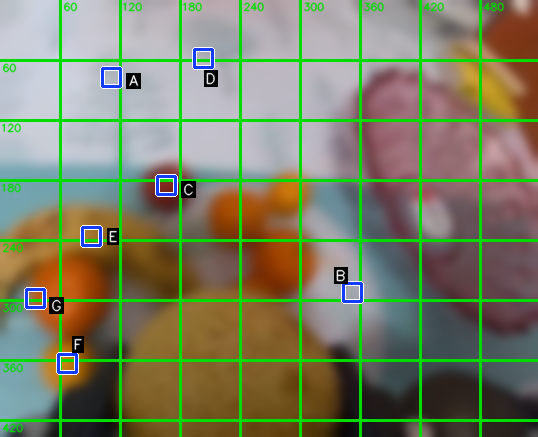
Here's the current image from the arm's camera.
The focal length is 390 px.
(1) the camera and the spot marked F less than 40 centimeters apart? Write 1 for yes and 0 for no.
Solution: 1
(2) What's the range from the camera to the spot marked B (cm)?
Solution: 29.9
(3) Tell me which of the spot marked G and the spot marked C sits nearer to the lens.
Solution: spot marked G
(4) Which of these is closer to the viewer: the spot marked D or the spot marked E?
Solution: spot marked E
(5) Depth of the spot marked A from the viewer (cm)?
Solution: 30.2
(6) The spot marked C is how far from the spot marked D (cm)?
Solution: 17.5
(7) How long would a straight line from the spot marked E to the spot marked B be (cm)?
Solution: 19.7
